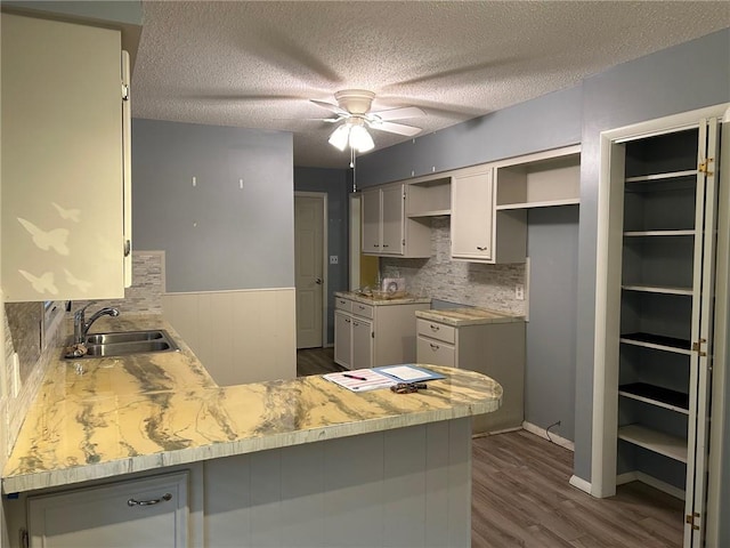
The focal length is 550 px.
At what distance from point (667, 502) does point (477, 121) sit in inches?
113

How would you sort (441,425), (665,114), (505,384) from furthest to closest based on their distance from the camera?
(505,384)
(665,114)
(441,425)

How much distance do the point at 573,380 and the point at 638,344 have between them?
0.94 meters

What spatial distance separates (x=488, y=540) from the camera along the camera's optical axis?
275 cm

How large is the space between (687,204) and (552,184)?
3.88ft

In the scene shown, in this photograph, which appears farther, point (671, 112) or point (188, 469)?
point (671, 112)

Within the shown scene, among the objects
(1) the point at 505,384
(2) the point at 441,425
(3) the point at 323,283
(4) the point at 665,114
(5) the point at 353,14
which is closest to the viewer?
(2) the point at 441,425

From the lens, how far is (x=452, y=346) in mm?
4211

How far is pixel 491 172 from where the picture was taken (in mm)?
4227

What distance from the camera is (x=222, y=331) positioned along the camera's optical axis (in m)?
4.71

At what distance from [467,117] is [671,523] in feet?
9.84

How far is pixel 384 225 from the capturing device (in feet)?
19.6

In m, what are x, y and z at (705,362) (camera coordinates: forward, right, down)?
(2.55, 1.57, 0.41)

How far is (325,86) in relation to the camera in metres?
3.38

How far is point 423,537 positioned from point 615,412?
173cm

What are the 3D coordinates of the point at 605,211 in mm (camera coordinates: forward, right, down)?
(3068, 1335, -346)

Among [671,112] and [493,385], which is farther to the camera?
[671,112]

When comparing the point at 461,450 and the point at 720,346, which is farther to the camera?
the point at 720,346

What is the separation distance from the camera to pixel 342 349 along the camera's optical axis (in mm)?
6195

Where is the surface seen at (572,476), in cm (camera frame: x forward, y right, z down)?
(343, 129, 126)

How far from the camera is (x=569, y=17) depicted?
7.93 feet

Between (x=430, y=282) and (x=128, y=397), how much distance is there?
3997 millimetres

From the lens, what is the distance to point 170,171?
4480 mm
